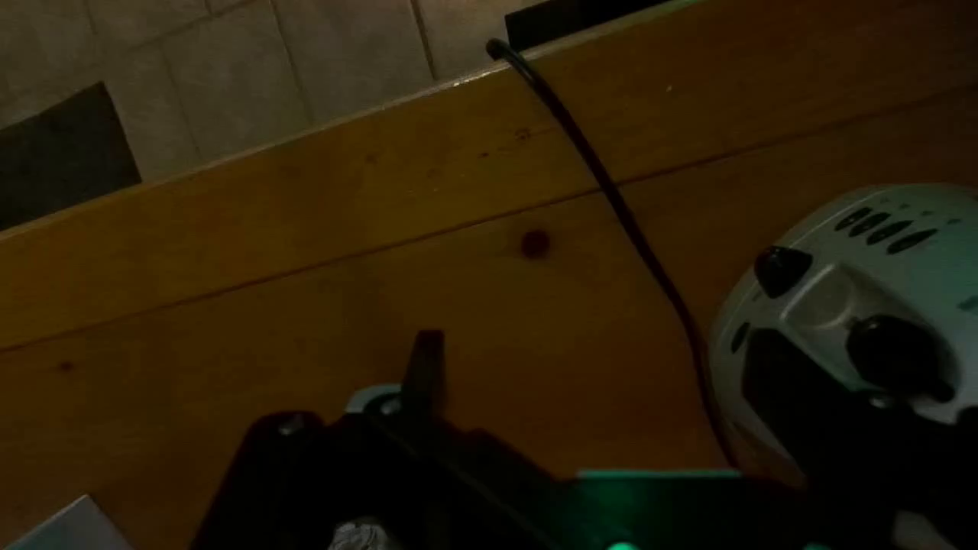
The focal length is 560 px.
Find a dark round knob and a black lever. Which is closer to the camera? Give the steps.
Dark round knob: at (783, 270), depth ~ 24.0 cm
Black lever: at (894, 354), depth ~ 17.3 cm
Comparison: 17.3 < 24.0
Answer: black lever
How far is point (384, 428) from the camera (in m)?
0.108
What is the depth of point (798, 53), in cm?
29.0
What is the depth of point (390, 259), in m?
0.367
